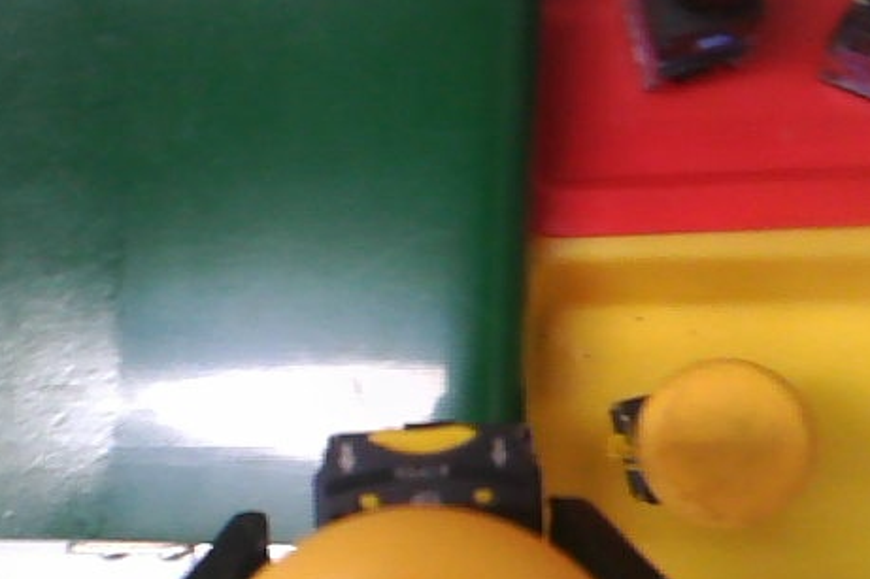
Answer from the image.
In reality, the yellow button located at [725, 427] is 3.7 cm wide.
